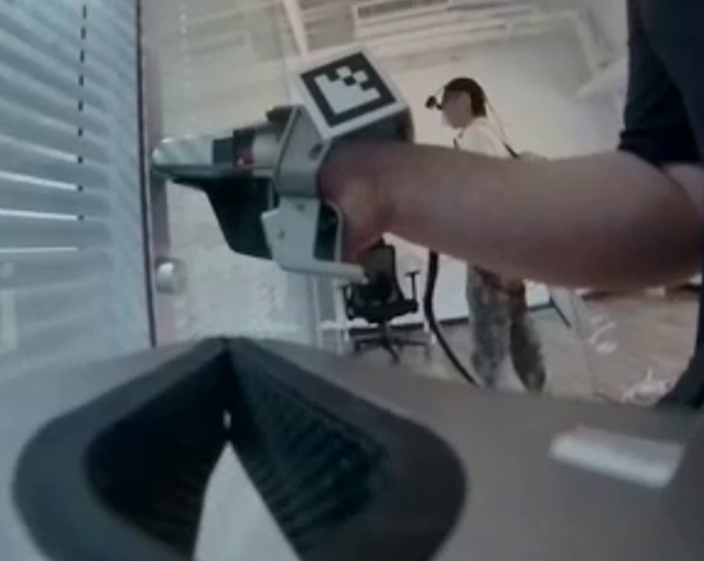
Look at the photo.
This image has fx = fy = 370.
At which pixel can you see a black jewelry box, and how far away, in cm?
no black jewelry box in this image

Does the photo show a person? (yes/no)
yes

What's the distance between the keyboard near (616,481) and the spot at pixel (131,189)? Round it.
no keyboard in this image

So how far away from us is the spot at pixel (55,265) in this picture? Round it.
18 centimetres

